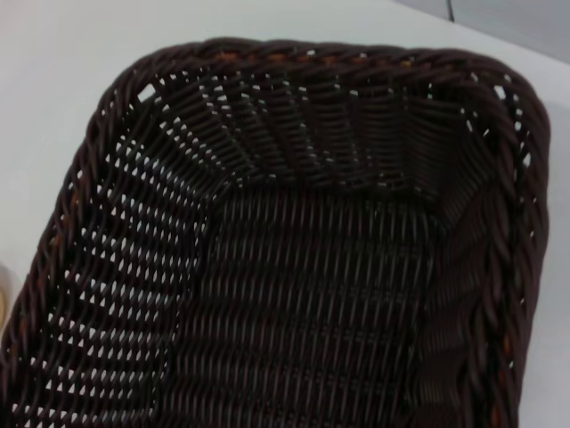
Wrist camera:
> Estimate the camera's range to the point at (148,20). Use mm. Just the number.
418
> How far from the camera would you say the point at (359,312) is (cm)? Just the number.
29.3
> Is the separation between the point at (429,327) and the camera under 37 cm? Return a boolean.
True
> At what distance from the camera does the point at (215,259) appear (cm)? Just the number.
33.4
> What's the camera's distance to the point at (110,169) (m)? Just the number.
0.273
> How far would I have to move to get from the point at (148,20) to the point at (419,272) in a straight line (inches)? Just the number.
11.2
